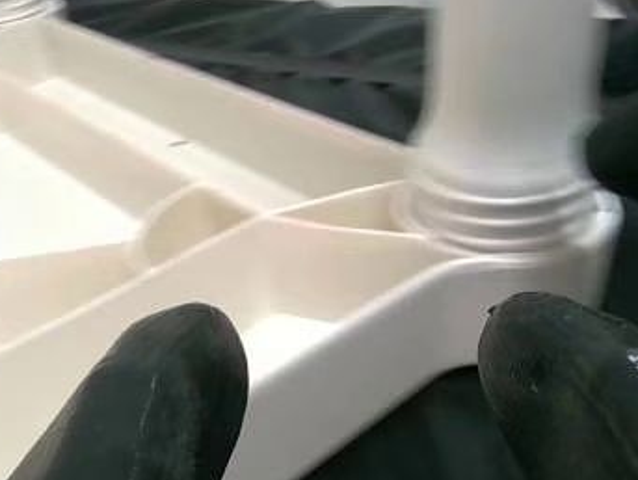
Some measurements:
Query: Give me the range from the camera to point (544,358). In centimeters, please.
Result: 8.2 cm from the camera.
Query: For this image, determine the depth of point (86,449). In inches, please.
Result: Looks like 2.5 in.
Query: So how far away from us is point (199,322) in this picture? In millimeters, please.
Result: 92 mm, roughly.
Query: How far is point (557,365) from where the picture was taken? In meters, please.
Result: Maybe 0.078 m.
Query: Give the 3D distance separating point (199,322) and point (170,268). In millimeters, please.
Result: About 101 mm.
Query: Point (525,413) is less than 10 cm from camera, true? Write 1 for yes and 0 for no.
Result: 1
